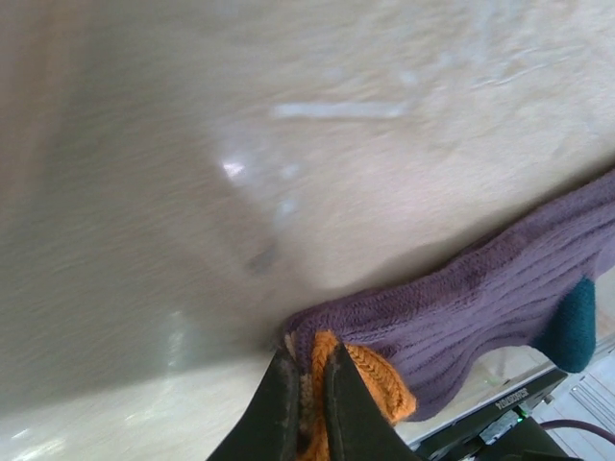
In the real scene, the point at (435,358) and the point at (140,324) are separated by ten centimetres, point to point.
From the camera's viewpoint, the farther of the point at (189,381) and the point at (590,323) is the point at (590,323).
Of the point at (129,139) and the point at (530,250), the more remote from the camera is the point at (530,250).
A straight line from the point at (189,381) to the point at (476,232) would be nine centimetres long.
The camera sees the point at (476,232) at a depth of eleven centimetres.
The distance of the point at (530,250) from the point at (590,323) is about eight centimetres.
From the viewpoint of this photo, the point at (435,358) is thirteen centimetres away.
